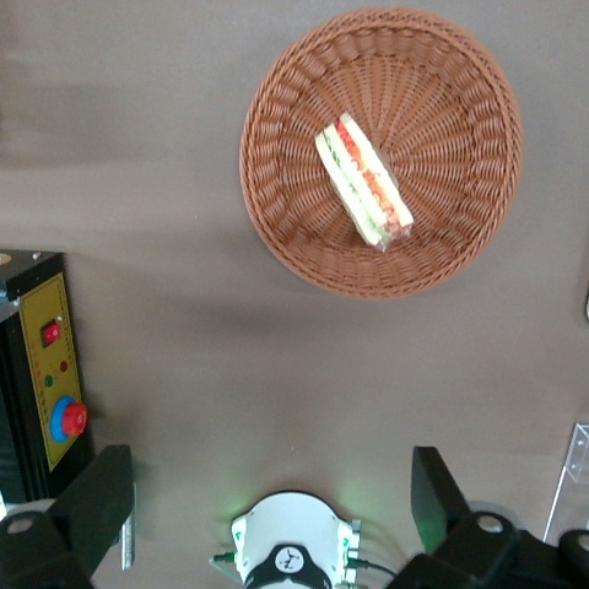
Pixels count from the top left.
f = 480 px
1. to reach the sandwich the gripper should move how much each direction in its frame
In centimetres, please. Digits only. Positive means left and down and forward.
-6.5, -11.8, 32.7
